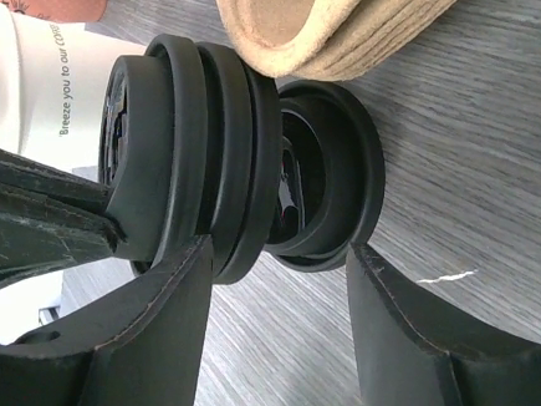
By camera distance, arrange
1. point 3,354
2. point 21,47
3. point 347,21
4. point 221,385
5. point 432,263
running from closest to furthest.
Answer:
1. point 3,354
2. point 347,21
3. point 432,263
4. point 21,47
5. point 221,385

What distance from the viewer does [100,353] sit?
65 millimetres

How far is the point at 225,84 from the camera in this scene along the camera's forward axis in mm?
150

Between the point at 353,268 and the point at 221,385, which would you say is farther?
the point at 221,385

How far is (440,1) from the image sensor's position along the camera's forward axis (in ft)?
0.402

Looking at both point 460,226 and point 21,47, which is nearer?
point 460,226

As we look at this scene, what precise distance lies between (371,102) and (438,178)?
44 millimetres

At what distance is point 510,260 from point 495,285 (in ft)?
0.035

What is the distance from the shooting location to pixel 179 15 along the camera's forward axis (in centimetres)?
32.2

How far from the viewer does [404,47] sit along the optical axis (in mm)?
185

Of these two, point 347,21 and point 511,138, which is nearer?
point 347,21

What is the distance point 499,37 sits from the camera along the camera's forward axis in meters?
0.156

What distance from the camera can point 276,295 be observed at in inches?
10.13

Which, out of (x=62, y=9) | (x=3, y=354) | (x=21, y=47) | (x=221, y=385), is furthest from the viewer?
(x=62, y=9)

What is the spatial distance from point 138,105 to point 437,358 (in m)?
0.113

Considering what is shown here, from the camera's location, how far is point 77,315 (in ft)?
0.288

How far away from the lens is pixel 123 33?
0.395m

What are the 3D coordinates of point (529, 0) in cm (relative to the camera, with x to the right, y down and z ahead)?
(8.1, -6.3, 14.8)

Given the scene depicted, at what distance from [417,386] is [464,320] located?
0.020 metres

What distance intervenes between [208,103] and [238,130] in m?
0.013

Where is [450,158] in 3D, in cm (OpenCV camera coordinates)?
(6.5, -1.6, 17.3)

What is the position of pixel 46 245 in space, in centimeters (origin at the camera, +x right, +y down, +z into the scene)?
(-6.4, 1.2, 14.0)

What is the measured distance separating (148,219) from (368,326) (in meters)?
0.073
